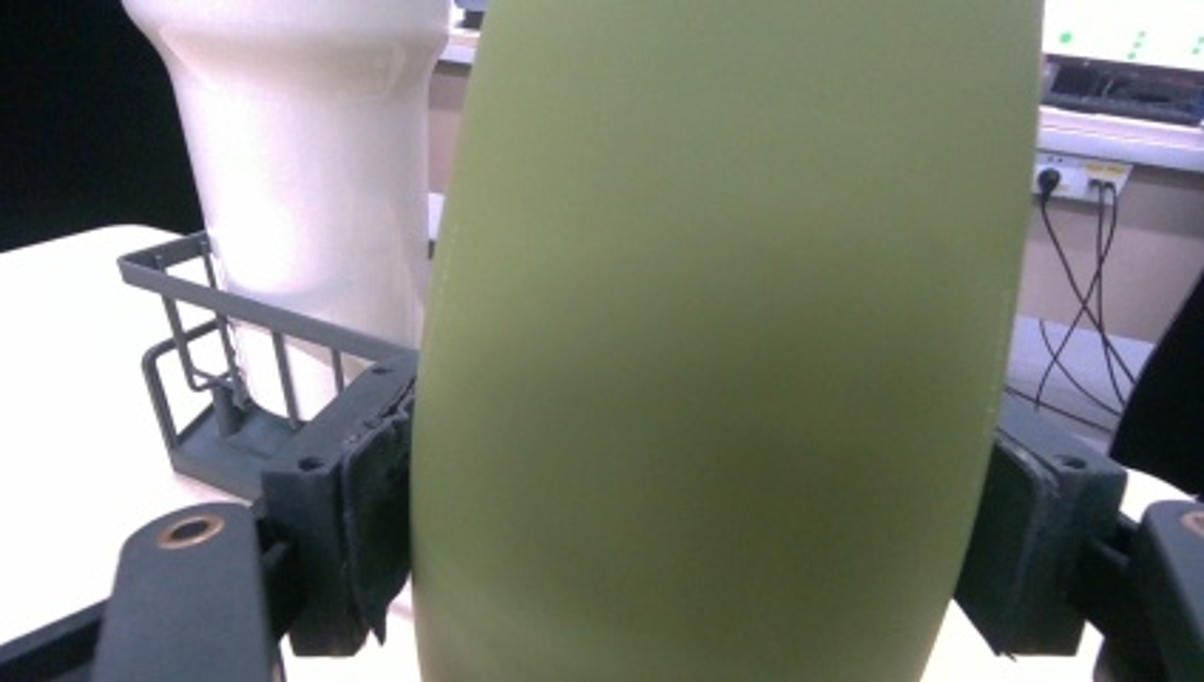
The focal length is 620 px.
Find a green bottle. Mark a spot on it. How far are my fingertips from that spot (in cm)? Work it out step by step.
Where the fingertips would meet: pixel (650, 377), depth ≈ 11.2 cm
Green bottle: pixel (725, 328), depth ≈ 5.1 cm
Forward = object depth - fingertip depth = 5.1 - 11.2 = -6.1 cm
Right of the fingertips ≈ 0.1 cm
Down from the fingertips ≈ -0.8 cm
Straight-line distance = √(forward² + right² + down²) = √((-6.1)² + 0.1² + (-0.8)²) = 6.2 cm
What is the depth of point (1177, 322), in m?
1.04
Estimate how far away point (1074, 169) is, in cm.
122.0
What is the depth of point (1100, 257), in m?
1.26
